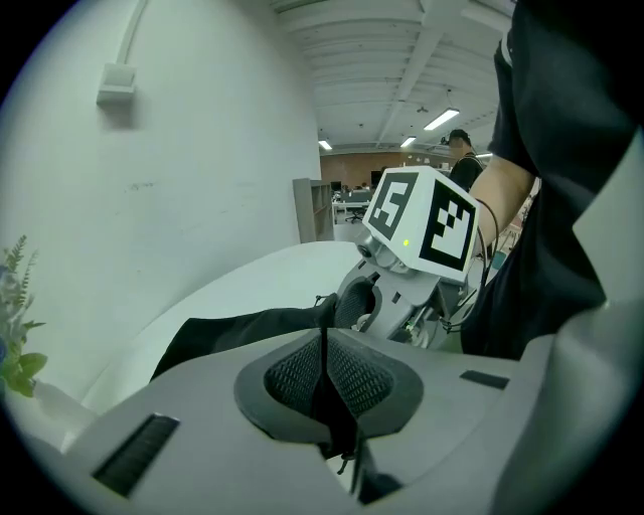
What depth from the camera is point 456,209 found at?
8.2 cm

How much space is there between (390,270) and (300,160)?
1447 mm

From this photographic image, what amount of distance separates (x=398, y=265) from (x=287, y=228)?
99.6 centimetres

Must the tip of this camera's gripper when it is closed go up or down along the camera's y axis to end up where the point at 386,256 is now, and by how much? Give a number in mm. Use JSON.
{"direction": "up", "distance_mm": 52}

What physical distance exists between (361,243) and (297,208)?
1097mm

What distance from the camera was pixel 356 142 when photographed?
4483 millimetres

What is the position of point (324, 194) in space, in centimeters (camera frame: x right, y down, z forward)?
(2.3, -65.3, 155.4)

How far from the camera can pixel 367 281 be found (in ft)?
0.53

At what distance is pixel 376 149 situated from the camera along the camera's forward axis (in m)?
4.42

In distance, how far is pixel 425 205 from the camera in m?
0.08

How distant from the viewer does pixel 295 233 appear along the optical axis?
1171 millimetres

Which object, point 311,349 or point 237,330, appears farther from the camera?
point 237,330

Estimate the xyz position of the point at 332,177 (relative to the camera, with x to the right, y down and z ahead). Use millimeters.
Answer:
(349, -2674, 4841)

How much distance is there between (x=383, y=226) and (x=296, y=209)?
1127 millimetres

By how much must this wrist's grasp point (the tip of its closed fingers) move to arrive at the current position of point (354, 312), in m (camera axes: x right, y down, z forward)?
(0.032, 0.018, 0.070)

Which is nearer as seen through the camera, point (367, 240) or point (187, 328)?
point (367, 240)

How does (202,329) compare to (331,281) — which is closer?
(202,329)

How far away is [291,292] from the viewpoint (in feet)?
1.23

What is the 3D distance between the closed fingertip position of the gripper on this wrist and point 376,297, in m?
0.05

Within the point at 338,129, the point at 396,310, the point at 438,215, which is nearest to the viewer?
the point at 438,215

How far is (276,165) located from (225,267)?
0.70 meters

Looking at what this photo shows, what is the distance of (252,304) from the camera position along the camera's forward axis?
0.33m

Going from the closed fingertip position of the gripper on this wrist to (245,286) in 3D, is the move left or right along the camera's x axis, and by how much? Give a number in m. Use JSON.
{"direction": "left", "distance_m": 0.227}

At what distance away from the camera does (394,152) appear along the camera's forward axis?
14.393ft

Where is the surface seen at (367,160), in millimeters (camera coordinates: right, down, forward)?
(1550, -3253, 4567)

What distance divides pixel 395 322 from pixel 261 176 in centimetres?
87.0

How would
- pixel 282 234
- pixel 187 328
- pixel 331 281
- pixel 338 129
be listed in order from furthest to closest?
pixel 338 129
pixel 282 234
pixel 331 281
pixel 187 328
